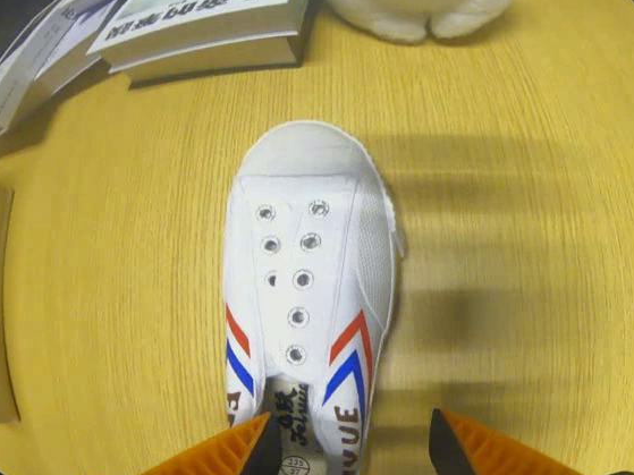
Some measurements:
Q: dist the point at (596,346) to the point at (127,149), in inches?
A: About 14.7 in
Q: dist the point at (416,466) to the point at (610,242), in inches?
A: About 7.8 in
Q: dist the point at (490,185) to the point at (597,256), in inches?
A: About 3.3 in
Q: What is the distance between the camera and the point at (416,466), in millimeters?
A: About 173 mm
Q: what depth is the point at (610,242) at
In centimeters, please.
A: About 17.9 cm
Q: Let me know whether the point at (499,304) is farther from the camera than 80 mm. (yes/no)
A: Yes
